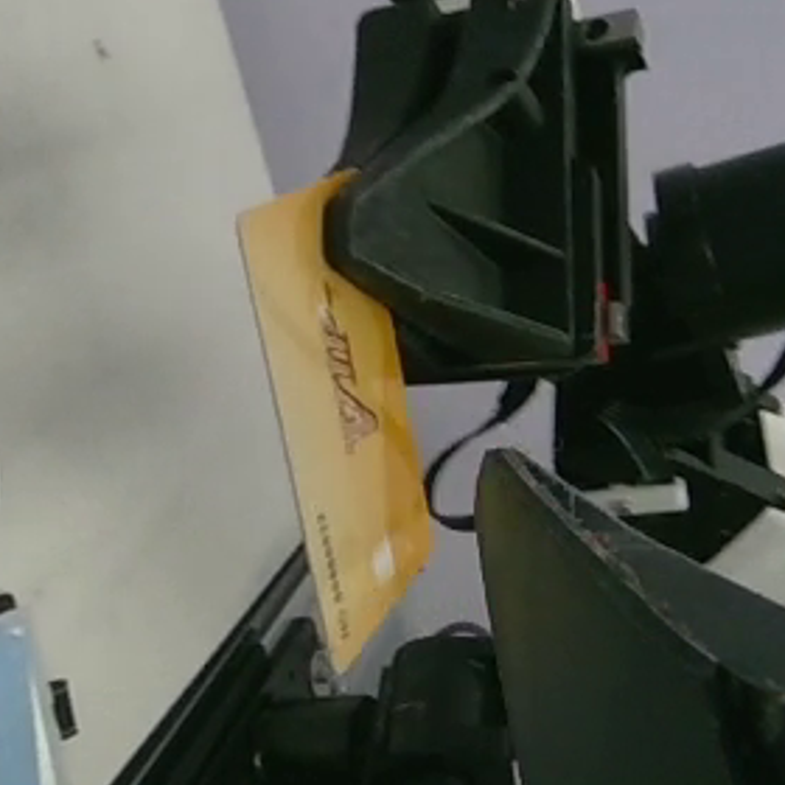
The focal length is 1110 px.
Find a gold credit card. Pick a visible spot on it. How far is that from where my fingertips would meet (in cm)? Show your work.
Where the fingertips would meet: at (229, 467), depth: about 14.9 cm
Gold credit card: at (323, 329), depth: about 20.0 cm
Ahead = object depth - fingertip depth = 20.0 - 14.9 = 5.1 cm
Right of the fingertips: about 1.5 cm
Down from the fingertips: about -1.9 cm
Straight-line distance = sqrt(ahead^2 + right^2 + down^2) = sqrt(5.1^2 + 1.5^2 + (-1.9)^2) = 5.6 cm
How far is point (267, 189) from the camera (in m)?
0.765
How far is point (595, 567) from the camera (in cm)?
9.9
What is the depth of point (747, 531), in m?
0.358
